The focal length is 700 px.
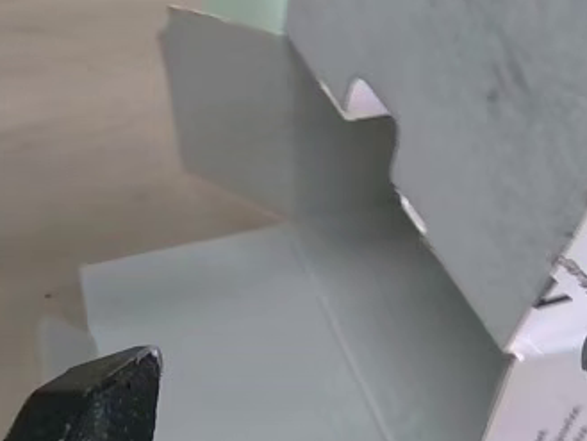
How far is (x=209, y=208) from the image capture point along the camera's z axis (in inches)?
11.68

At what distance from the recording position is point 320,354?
0.237m

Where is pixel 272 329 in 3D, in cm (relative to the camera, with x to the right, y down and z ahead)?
(-0.7, 3.9, 24.6)

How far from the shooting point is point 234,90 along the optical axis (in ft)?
0.873

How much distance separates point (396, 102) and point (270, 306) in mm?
107

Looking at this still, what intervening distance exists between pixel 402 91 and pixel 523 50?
0.147 ft

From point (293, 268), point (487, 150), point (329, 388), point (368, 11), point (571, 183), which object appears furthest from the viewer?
point (293, 268)

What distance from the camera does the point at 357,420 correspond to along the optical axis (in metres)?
0.216

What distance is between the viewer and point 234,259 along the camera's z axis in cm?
27.2

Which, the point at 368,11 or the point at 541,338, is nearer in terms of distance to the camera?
the point at 541,338

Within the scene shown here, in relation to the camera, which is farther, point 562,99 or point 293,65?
point 293,65

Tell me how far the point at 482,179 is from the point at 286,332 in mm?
121

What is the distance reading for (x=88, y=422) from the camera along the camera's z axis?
73 millimetres

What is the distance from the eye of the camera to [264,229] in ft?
0.936

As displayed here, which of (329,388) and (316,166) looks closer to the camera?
(329,388)

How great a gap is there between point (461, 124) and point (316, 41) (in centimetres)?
8.1

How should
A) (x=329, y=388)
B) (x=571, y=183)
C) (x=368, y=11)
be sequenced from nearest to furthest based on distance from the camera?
(x=571, y=183), (x=368, y=11), (x=329, y=388)

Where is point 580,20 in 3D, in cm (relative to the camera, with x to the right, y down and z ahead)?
(4.6, -3.2, 11.4)

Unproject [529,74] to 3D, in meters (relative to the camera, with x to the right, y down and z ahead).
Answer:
(0.042, -0.026, 0.126)

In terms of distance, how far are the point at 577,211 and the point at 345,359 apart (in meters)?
0.131

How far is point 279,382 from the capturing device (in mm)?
228

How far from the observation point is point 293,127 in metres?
0.262

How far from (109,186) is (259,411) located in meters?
0.135
